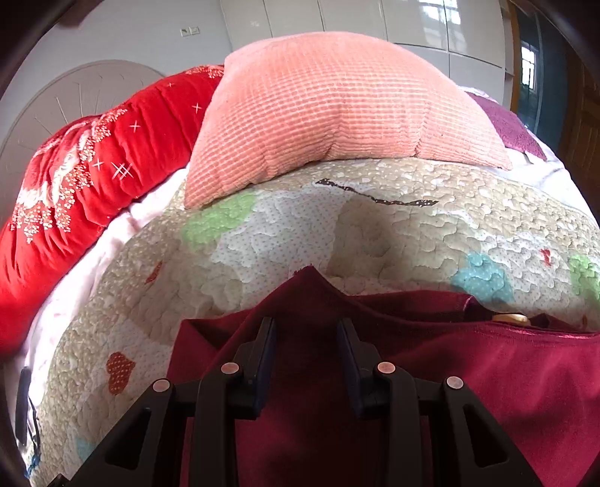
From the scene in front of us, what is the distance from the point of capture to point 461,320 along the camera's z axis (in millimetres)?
118

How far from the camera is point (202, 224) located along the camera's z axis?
0.742 feet

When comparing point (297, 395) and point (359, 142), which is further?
point (359, 142)

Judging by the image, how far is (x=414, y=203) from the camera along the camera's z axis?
0.189 metres

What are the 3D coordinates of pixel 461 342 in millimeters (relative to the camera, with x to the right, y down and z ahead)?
(96, 46, 108)

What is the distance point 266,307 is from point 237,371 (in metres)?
0.054

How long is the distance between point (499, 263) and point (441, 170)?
0.438 ft

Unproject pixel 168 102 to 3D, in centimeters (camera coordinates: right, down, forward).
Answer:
(-23.6, -29.3, 28.4)

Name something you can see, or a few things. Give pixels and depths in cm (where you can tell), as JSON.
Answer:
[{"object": "black cable", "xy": [37, 430]}, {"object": "red embroidered duvet", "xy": [75, 188]}, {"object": "garment", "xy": [488, 375]}, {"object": "pink ribbed pillow", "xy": [338, 113], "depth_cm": 18.2}]

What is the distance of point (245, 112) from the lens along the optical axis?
182 mm

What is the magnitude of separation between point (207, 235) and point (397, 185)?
0.641ft

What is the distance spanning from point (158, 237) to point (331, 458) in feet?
0.915

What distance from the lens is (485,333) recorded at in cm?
10.7

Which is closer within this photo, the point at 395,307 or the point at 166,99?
the point at 395,307

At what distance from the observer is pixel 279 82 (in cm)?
17.0

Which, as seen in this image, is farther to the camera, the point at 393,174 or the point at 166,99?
the point at 166,99

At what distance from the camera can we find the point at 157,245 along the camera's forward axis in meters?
0.234

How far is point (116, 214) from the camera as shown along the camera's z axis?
30.8 cm
